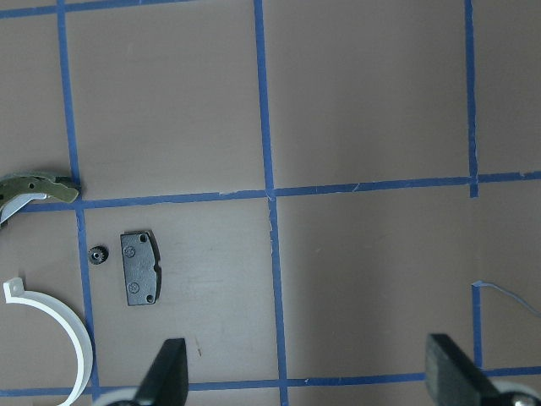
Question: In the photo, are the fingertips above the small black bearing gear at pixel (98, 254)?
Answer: No.

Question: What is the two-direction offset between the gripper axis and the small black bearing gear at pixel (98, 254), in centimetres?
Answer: The gripper should go 22.8 centimetres to the left and 4.0 centimetres down.

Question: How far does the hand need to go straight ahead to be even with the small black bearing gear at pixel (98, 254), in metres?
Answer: 0.316 metres from the fingertips.

